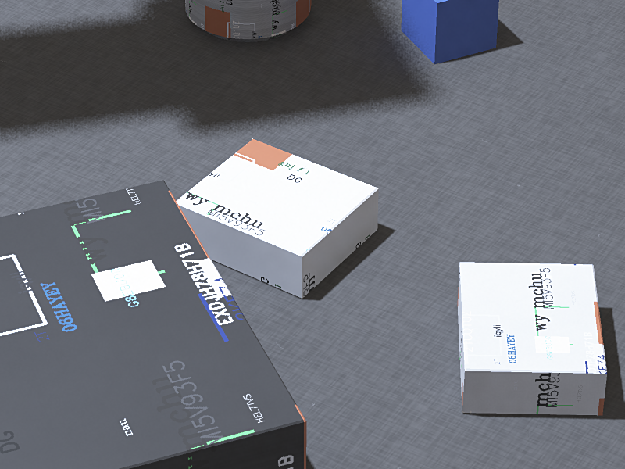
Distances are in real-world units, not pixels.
Query: How much distance lies between the spot at pixel (x=576, y=127) and the spot at pixel (x=56, y=240), point to point?
Result: 34.7 centimetres
Query: How much distance lies between the box at (x=280, y=216) and the spot at pixel (x=523, y=283), point to point?
Result: 13.7 centimetres
Query: How much distance lies between the spot at pixel (x=479, y=309) and the spot at pixel (x=315, y=205), point to point?
Result: 12.0 centimetres
